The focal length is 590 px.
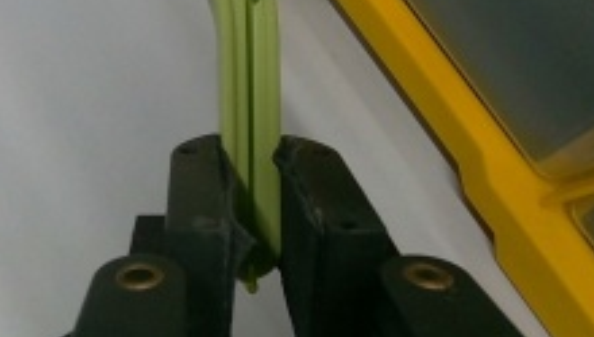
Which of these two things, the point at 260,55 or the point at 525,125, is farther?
the point at 525,125

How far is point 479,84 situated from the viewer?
19.5cm

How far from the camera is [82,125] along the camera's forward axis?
183 millimetres

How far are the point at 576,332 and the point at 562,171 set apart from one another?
5.2cm

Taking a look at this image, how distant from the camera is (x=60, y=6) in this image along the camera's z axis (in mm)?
192

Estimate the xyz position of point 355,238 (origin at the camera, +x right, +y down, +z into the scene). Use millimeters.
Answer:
(7, 9, 75)

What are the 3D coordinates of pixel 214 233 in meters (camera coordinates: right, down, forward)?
(-0.010, 0.008, 0.072)

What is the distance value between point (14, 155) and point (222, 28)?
4.75 inches

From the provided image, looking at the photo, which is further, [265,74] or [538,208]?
[538,208]

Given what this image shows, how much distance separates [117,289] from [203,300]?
0.013 meters

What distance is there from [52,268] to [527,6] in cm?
15.3

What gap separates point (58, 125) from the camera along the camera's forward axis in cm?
18.1

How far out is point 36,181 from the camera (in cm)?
17.4

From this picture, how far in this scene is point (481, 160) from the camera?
19.6 centimetres

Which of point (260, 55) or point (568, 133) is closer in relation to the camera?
point (260, 55)

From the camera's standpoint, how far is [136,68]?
0.194 metres

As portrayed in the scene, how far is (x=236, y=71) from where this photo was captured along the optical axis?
8.4 centimetres

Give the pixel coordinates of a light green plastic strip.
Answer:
[247, 98]
